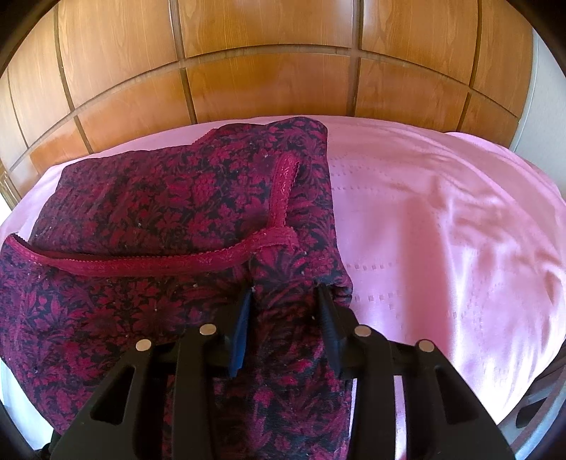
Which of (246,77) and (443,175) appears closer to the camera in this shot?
(443,175)

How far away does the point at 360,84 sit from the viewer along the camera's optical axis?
1.360ft

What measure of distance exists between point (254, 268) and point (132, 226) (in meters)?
0.11

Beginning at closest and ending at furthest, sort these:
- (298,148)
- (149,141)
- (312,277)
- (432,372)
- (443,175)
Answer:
(432,372) < (312,277) < (298,148) < (443,175) < (149,141)

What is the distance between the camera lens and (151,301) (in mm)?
123

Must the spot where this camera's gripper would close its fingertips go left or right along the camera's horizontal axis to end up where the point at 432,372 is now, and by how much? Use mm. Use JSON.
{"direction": "right", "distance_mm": 49}

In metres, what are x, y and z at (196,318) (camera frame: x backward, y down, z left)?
(-0.116, 0.048, 0.052)

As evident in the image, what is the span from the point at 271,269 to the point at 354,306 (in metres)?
0.07

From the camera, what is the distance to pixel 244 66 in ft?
1.21

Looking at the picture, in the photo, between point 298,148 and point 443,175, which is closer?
point 298,148

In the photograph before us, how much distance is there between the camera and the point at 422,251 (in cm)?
16.9

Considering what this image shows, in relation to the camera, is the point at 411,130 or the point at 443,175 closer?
the point at 443,175

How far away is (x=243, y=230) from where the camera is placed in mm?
137

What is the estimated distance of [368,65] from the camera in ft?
1.22

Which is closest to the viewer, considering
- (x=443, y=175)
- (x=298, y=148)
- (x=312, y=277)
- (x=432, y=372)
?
(x=432, y=372)

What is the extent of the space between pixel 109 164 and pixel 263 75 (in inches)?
15.14

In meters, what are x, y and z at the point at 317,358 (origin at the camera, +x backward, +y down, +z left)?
(-0.096, 0.061, -0.017)

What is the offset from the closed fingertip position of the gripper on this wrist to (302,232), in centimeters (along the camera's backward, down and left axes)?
(-0.7, -4.0, -1.0)

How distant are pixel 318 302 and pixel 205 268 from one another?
0.07m

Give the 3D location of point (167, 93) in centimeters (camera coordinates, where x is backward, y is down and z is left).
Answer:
(-38.0, -34.3, 27.7)

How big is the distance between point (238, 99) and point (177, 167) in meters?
0.37

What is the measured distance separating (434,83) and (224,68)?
21.80 inches

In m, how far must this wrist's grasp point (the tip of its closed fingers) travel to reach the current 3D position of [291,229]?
0.04

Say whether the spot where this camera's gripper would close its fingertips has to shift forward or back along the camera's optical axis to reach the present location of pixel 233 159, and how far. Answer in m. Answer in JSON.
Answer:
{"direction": "forward", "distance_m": 0.037}

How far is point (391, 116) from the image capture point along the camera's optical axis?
48.1cm

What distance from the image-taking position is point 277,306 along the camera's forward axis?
10.9 centimetres

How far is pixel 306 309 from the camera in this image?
109 mm
